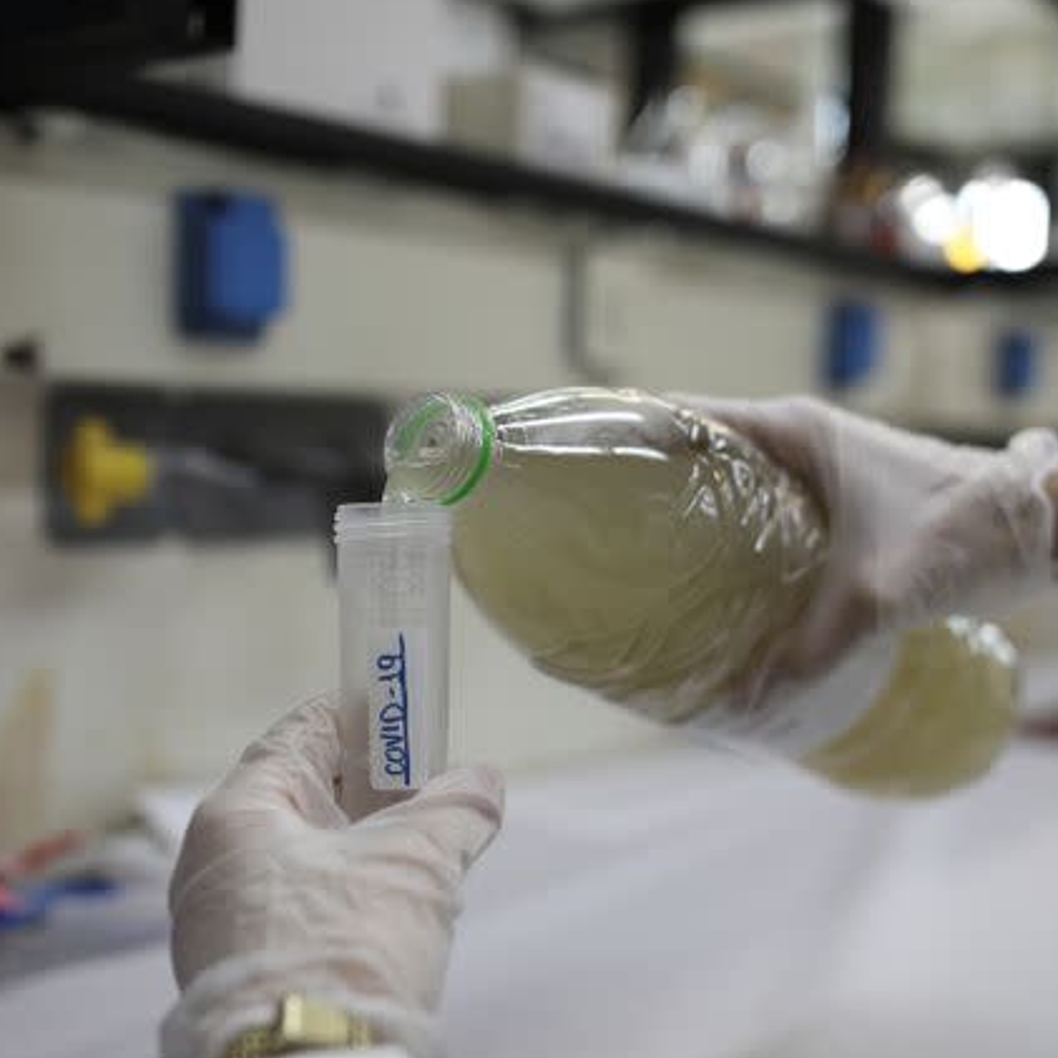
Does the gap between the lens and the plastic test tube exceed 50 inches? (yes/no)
no
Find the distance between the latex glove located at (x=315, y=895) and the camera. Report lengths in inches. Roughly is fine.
21
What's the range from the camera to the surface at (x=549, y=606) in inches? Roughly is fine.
30
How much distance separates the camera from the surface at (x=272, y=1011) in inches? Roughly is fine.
20
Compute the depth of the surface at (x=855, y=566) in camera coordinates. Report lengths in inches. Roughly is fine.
30
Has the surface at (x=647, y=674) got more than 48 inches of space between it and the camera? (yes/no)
no
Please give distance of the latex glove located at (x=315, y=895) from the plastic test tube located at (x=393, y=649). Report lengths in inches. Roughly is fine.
4
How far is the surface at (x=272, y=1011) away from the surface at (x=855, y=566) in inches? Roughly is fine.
14
